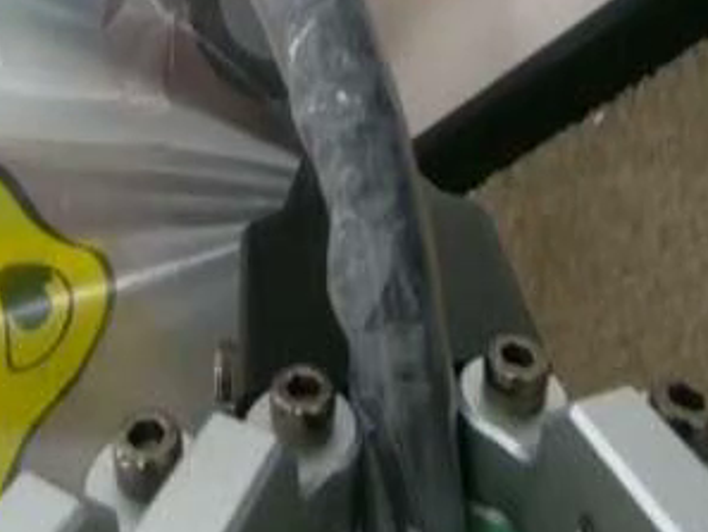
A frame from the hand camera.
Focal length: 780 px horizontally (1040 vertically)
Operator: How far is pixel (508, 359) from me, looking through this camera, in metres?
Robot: 0.098
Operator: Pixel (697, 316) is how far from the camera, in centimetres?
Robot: 41.8
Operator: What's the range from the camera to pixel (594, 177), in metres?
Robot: 0.464
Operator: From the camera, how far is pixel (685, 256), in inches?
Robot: 16.9
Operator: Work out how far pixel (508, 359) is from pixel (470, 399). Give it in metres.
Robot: 0.007
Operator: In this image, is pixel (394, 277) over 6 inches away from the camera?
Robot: nope
